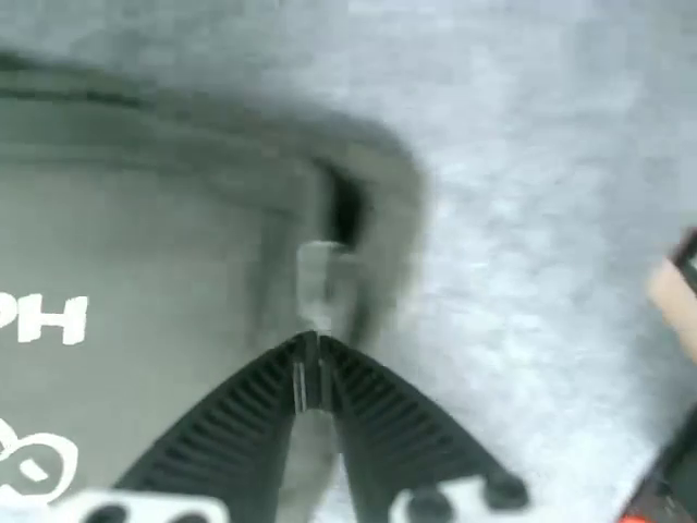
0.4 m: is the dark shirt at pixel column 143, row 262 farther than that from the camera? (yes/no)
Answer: no
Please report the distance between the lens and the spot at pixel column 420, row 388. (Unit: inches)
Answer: 8.1
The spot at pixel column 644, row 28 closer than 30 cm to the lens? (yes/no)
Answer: yes
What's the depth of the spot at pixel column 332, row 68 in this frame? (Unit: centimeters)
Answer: 15.1
